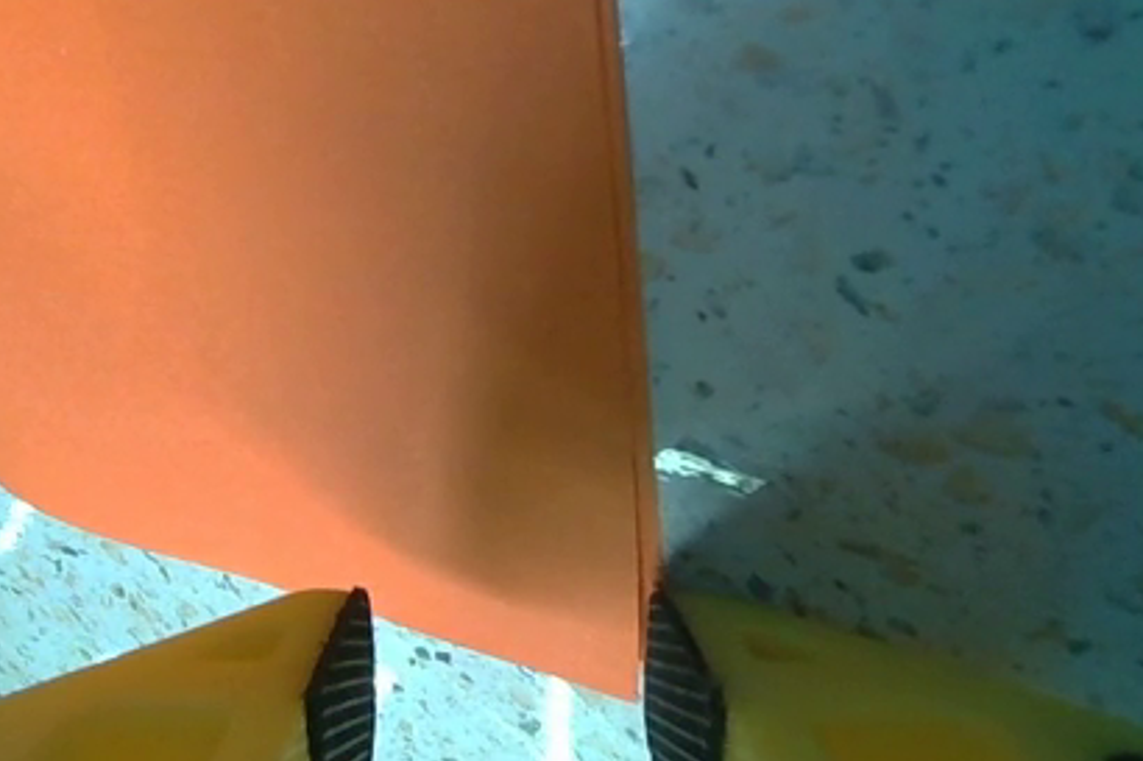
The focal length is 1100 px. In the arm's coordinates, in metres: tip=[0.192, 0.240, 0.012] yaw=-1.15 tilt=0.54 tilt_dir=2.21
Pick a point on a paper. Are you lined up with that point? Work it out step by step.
Paper: pixel (241, 115)
Going straight down, the gripper lands at: (547, 589)
Gap right in the image ≈ -0.028 m
Gap up in the image ≈ 0.041 m
Image right, in the arm's axes = (cos(yaw), sin(yaw)) = (cos(-1.15), sin(-1.15)) = (0.408, -0.913)
Image up, in the arm's axes = (-sin(yaw), cos(yaw)) = (0.913, 0.408)
Move = gap right · image right + gap up · image up = -0.028 · (0.408, -0.913) + 0.041 · (0.913, 0.408) = (0.026, 0.042) m
Target = tip + move = (0.192, 0.240) + (0.026, 0.042) = (0.218, 0.282) m
Distance to move = √(0.026² + 0.042²) = 0.049 m
Lined up (within 0.02 m)? 0.049 ≥ 0.02, so no
